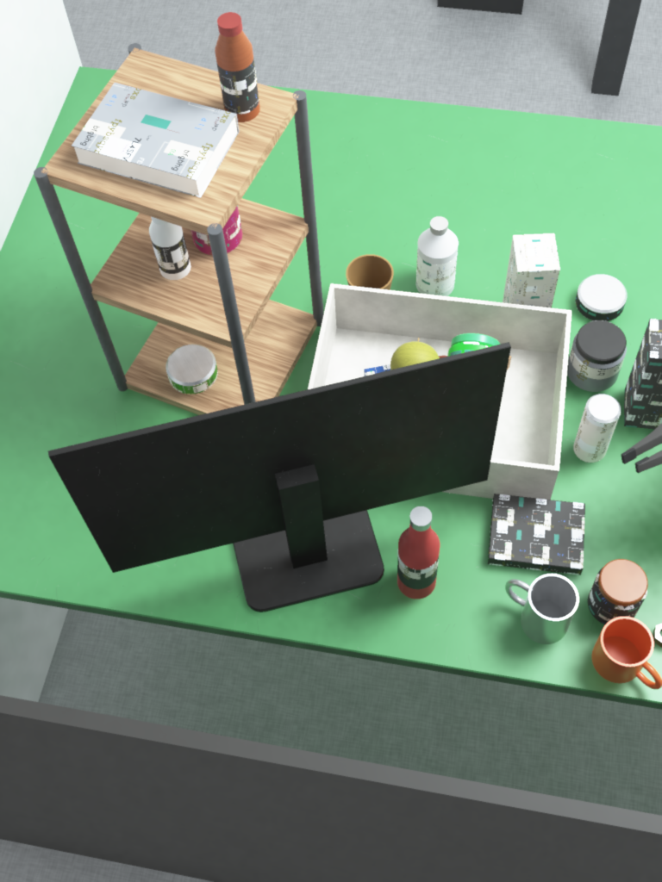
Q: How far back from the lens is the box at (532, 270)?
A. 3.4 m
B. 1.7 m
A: B
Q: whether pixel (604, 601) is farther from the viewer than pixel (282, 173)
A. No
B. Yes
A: A
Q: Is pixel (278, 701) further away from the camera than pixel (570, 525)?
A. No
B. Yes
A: B
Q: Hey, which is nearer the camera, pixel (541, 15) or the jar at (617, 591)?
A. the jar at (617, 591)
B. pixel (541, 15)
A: A
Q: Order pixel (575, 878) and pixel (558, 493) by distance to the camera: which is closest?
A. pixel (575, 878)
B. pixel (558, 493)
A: A
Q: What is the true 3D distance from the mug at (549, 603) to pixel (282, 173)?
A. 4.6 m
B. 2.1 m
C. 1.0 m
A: C
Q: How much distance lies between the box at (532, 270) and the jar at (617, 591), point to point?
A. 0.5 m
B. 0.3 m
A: A
